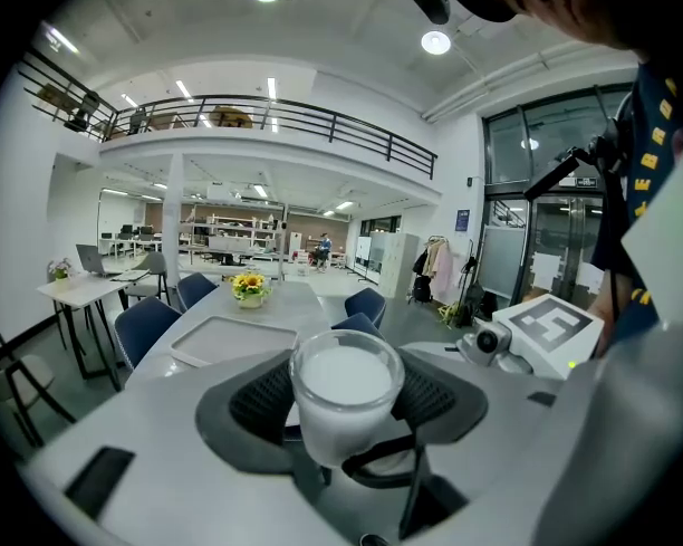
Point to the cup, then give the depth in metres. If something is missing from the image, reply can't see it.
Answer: (x=347, y=388), 0.07 metres
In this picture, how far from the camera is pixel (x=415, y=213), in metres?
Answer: Relative to the camera, pixel (x=415, y=213) sits at a depth of 4.23 metres.
